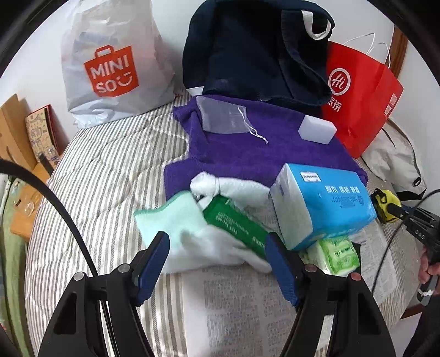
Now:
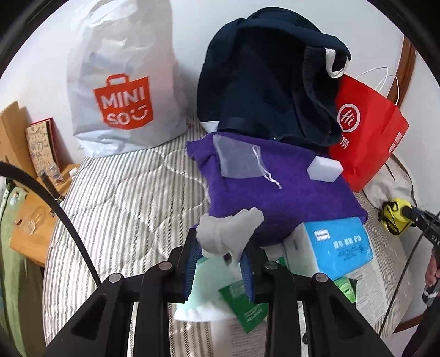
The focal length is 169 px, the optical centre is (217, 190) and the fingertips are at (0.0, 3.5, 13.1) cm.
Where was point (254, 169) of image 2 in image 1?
[239, 126]
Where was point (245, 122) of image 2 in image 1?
[229, 83]
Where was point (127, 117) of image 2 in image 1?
[113, 84]
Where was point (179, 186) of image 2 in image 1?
[161, 142]
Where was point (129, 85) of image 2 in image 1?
[114, 54]
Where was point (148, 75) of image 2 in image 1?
[130, 45]
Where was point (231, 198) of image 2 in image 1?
[212, 149]
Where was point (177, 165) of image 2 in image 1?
[162, 126]
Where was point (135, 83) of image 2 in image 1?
[119, 52]
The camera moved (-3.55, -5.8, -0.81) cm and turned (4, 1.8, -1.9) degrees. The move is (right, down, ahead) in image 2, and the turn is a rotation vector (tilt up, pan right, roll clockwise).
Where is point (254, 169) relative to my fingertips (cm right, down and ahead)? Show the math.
Match in image 1: (239, 126)
Lens distortion: too large to triangulate
Depth ≈ 31.7 cm
Right of the camera = (x - centre x) × depth / focal length = (254 - 217) × 31.7 / 169 = 6.9 cm
Down from the camera = (y - centre y) × depth / focal length = (169 - 190) × 31.7 / 169 = -3.9 cm
From the fingertips = (right, down, depth) - fingertips = (6.9, -3.9, 31.7) - (0.0, 3.5, 13.1) = (6.9, -7.4, 18.6) cm
Is that point where the fingertips would close? no
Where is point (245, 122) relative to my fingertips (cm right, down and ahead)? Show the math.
Match in image 1: (229, 83)
Lens distortion: too large to triangulate
Depth ≈ 31.5 cm
Right of the camera ≈ 5.7 cm
Down from the camera ≈ -13.8 cm
From the fingertips = (right, down, depth) - fingertips = (5.7, -13.8, 31.5) - (0.0, 3.5, 13.1) = (5.7, -17.3, 18.4) cm
Is that point where the fingertips would close? no
